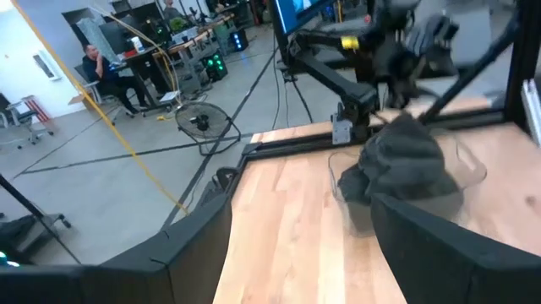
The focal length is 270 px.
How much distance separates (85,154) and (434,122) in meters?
4.75

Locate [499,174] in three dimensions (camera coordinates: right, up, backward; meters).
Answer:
(0.472, -0.040, -0.564)

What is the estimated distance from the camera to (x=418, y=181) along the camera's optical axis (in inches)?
17.50

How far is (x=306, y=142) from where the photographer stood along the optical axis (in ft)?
2.85

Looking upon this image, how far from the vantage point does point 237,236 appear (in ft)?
2.11

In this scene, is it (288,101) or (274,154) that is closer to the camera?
(274,154)

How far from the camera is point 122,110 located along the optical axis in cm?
531.2

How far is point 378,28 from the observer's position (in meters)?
0.56

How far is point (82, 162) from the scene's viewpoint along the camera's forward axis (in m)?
3.94

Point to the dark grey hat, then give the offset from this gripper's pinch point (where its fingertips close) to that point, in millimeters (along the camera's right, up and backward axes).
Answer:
[404,160], offset (208, 9, -341)

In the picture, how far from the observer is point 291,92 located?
3.79 m

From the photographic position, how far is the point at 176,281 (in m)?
0.06

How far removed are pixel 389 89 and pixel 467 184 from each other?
0.26 metres

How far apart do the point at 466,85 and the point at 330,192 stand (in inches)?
16.22

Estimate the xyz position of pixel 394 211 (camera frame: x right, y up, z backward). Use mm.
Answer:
(39, -18, -87)

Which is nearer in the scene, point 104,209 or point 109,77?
point 104,209

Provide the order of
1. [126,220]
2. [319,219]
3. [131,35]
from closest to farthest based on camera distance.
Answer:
1. [319,219]
2. [126,220]
3. [131,35]

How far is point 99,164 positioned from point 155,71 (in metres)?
1.91
